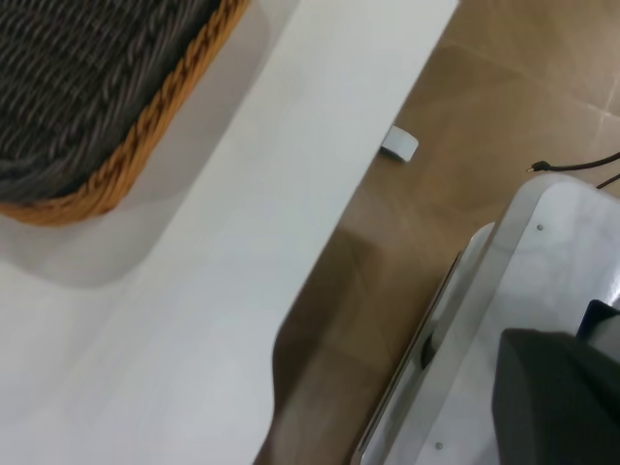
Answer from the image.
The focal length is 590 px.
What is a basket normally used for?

Holding or carrying things

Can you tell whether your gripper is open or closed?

No, I can't tell, because too little of the gripper is visible in this view.

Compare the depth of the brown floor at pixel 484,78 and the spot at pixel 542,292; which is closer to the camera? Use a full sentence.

Comparing how far the brown floor at pixel 484,78 and the spot at pixel 542,292 are from the camera, the nearer is the spot at pixel 542,292.

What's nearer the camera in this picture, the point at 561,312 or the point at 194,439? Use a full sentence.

Comparing how far the point at 561,312 and the point at 194,439 are from the camera, the nearer is the point at 194,439.

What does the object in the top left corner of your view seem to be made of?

Woven wicker or a wicker-like material

